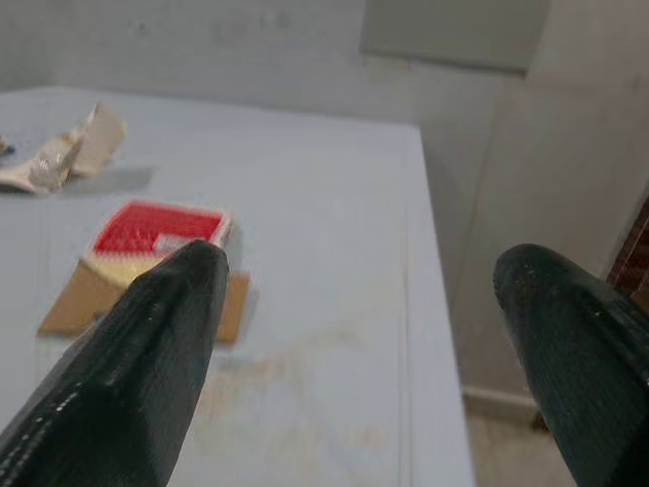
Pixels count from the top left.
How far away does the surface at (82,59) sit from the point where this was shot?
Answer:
Around 873 millimeters.
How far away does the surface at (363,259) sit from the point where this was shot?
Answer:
Around 345 millimeters.
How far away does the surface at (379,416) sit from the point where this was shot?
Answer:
Around 211 millimeters.
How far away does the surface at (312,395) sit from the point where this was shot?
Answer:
Around 220 millimeters.
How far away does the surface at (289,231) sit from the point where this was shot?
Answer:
Around 373 millimeters.
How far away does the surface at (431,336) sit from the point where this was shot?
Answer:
Around 269 millimeters.
